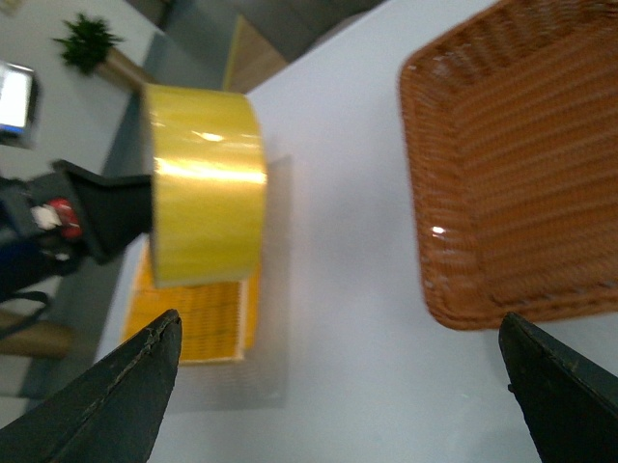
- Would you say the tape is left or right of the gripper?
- Left
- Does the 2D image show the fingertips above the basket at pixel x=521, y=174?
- No
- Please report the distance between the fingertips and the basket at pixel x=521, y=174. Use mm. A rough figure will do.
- About 348 mm
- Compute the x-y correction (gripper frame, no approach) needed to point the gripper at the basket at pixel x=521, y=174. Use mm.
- Right by 199 mm, down by 65 mm
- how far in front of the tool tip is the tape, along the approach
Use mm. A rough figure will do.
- About 88 mm
